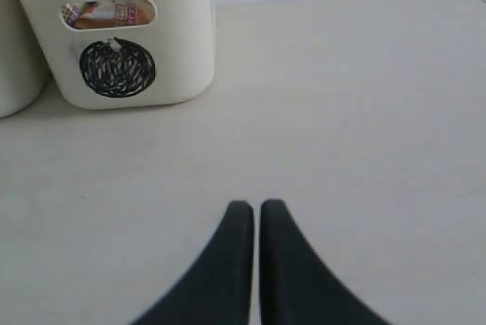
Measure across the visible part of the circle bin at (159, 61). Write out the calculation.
Physical size: about 16.2 cm
Edges: (26, 12), (212, 0)
Size in pixels = sqrt((212 - 26)^2 + (12 - 0)^2) = 186 px
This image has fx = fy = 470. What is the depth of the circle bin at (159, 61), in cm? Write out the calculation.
Depth = focal length * physical size / size in pixels = 470 * 16.2 / 186 = 40.9 cm
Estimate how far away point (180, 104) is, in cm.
47.3
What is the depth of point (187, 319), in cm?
6.7
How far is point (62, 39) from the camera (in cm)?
41.8
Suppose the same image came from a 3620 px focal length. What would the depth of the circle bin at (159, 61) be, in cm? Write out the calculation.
Depth = focal length * physical size / size in pixels = 3620 * 16.2 / 186 = 315.3 cm
